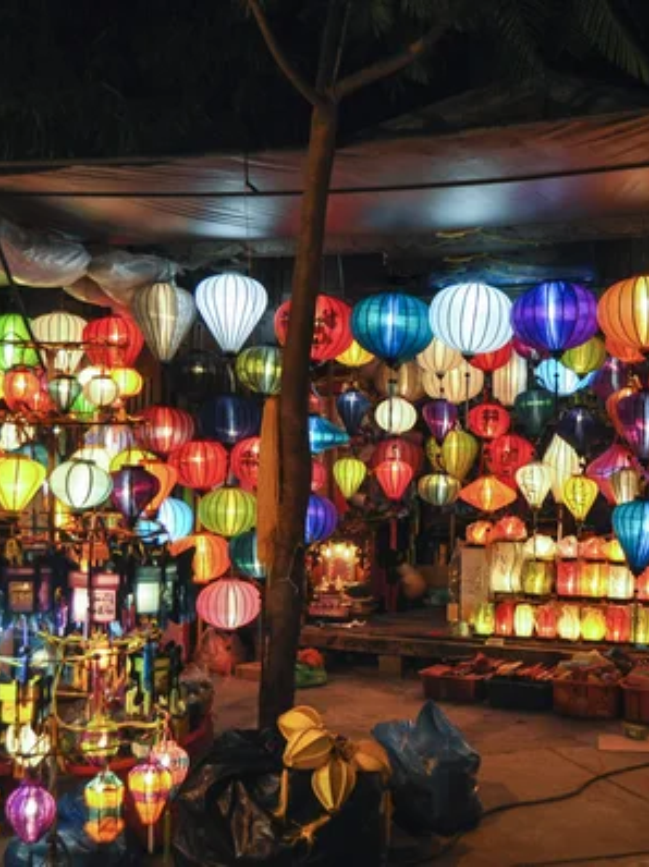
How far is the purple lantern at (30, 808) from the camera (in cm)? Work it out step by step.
Edges: (30, 780), (30, 843)
True span ~ 35.1 cm
Apparent span = 843 - 780 = 63 px
Focal length ~ 1160 px
Depth = focal length * true span / apparent span = 1160 * 35.1 / 63 = 646.3 cm
